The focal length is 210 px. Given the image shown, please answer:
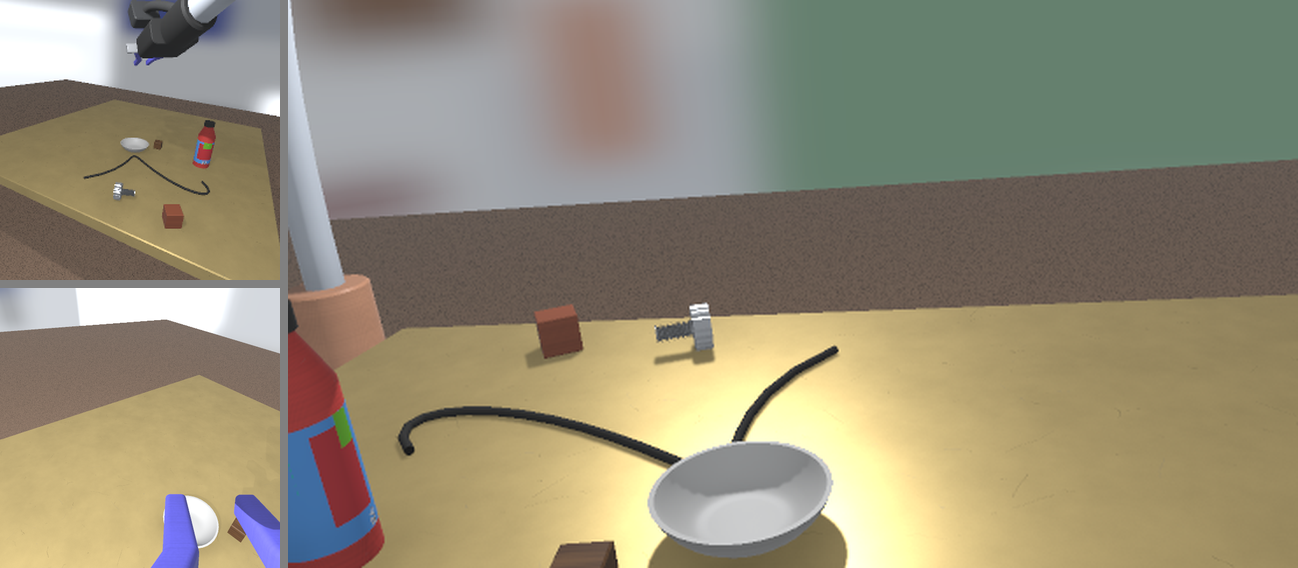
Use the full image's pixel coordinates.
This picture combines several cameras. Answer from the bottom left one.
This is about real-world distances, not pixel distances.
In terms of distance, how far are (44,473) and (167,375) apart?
2.42 metres

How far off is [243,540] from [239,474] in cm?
15.7

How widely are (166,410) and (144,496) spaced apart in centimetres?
33.6

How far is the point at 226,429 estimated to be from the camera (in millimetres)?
617

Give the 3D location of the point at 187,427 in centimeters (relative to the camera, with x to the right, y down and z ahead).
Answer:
(14.0, -0.2, 61.8)

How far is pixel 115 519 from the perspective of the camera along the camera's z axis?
0.39 metres

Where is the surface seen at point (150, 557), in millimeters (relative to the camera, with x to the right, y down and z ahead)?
(17, 204, 335)

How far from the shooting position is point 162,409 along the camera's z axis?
2.262ft

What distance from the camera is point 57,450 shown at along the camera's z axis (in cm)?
52.0

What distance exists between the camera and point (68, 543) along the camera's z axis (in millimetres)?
351

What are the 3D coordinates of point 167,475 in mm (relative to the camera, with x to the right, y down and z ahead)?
(62, 106, 469)

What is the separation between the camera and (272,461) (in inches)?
20.44

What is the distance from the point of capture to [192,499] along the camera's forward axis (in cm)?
39.8

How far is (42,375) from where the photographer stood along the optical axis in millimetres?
2505

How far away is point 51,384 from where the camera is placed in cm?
232.5

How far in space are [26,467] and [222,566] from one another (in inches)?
16.55

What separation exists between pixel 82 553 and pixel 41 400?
6.443 feet

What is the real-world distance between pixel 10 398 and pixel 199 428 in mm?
2003
